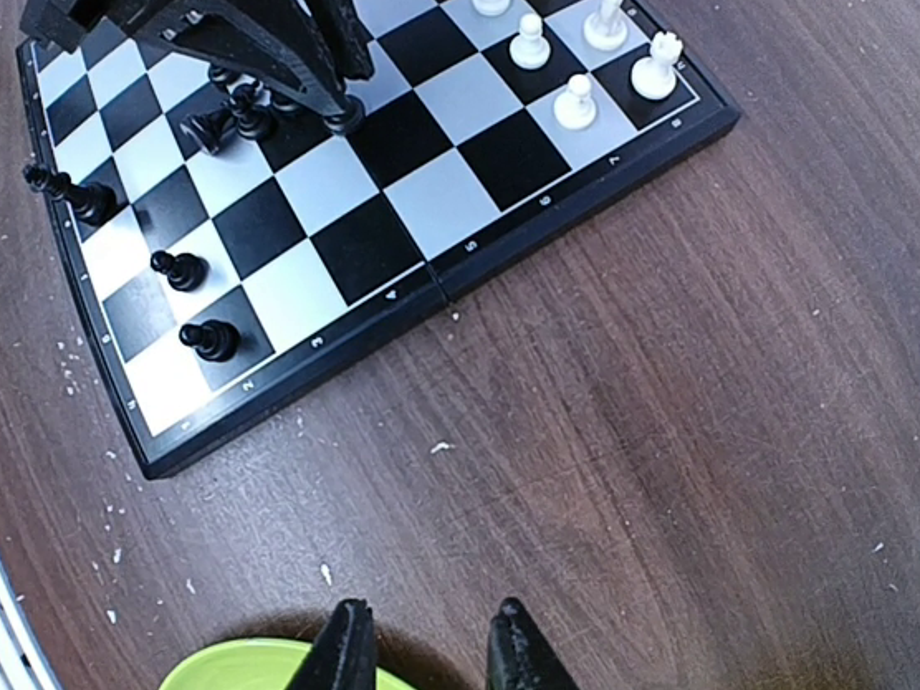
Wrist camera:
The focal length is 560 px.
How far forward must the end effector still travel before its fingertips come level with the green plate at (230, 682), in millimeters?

Approximately 54 millimeters

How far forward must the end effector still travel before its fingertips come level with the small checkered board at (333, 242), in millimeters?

Approximately 137 millimeters

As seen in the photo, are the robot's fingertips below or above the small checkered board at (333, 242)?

Below

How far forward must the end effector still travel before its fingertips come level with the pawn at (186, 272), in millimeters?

Approximately 133 millimeters

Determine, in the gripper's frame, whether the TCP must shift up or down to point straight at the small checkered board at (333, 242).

Up

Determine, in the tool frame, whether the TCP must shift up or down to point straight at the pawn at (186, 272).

Up

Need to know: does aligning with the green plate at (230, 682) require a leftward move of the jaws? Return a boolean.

True

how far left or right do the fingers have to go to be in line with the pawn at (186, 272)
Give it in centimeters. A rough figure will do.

Left by 9 centimeters

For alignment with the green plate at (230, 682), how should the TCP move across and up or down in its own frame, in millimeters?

Left by 82 millimeters / down by 130 millimeters

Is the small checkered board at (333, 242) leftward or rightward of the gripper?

Left

